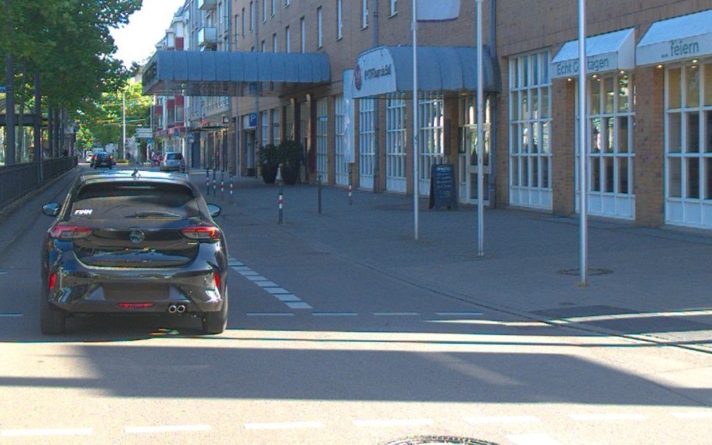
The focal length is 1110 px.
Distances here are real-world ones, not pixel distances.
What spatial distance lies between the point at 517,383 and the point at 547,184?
19263 millimetres

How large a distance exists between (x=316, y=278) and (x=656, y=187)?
30.3 feet

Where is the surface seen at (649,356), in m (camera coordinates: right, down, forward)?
(2.46, 1.06, 9.51)

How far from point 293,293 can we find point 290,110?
4548 cm

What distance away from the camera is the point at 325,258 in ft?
57.6

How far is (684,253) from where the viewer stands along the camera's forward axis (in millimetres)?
16443

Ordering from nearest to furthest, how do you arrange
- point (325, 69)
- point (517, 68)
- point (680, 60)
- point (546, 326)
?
point (546, 326) → point (680, 60) → point (517, 68) → point (325, 69)

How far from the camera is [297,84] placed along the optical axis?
4929 cm

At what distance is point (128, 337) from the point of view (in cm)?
964

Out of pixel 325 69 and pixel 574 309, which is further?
pixel 325 69

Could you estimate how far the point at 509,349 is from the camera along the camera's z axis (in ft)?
31.7

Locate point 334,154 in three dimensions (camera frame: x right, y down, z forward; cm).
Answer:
(-91, -282, 4778)

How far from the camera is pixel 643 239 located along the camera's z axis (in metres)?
18.5

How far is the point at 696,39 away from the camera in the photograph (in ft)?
62.8

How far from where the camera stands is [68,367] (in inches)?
324

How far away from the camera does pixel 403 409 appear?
7235mm

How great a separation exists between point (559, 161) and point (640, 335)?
596 inches

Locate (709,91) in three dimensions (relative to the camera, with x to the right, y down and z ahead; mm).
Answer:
(6318, -2240, 20082)

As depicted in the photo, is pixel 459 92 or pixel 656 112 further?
pixel 459 92

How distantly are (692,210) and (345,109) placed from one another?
27.0 metres

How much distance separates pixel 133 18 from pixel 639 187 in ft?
67.6

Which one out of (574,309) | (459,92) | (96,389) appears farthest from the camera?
(459,92)

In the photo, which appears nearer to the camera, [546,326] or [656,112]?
[546,326]
